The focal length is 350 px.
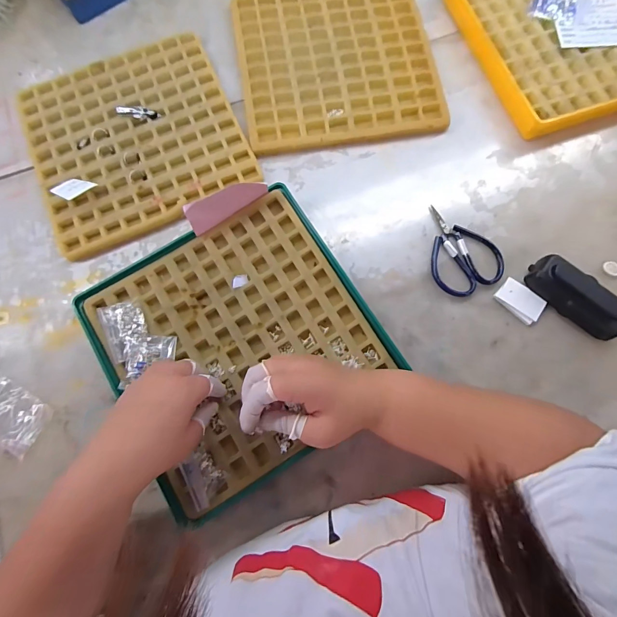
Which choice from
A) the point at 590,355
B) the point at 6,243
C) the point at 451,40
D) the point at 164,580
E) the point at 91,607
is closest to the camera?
the point at 91,607

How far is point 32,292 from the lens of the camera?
0.42 meters

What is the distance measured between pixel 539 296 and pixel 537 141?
21.5 centimetres

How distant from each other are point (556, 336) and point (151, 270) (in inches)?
18.33

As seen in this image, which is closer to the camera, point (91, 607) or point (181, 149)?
point (91, 607)

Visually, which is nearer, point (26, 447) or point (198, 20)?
point (26, 447)

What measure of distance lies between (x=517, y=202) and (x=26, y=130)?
25.18 inches

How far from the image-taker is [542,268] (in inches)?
15.70

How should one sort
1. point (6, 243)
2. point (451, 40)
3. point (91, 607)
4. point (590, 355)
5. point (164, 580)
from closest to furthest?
point (91, 607), point (164, 580), point (590, 355), point (6, 243), point (451, 40)

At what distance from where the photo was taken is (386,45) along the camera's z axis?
48.5cm

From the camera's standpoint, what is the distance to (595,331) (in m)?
0.39

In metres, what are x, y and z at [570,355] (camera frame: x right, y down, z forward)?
(0.297, 0.053, 0.399)

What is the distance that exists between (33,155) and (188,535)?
19.55 inches

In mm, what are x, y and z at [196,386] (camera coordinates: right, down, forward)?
(-98, 68, 309)

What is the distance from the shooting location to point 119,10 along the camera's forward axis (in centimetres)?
52.0

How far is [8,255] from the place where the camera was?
436mm

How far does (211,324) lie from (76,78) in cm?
39.4

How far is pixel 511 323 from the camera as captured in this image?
0.41m

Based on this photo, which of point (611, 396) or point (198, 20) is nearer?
point (611, 396)

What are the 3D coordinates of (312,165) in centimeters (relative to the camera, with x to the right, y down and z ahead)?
(0.5, -18.7, 45.9)

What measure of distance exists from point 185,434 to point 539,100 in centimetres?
56.8

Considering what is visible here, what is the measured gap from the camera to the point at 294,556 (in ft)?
0.92

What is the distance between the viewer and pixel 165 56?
48.5cm
